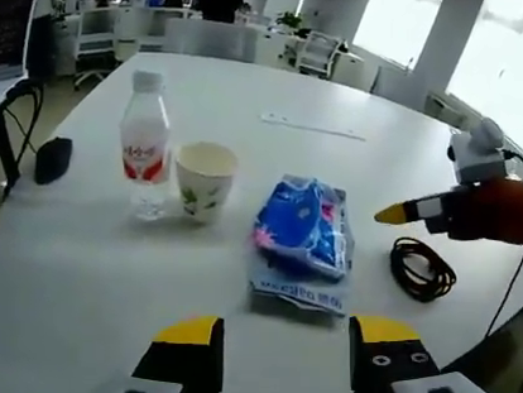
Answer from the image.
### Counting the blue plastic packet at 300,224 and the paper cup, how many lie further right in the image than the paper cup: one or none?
One.

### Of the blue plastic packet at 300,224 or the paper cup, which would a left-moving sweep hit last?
The paper cup.

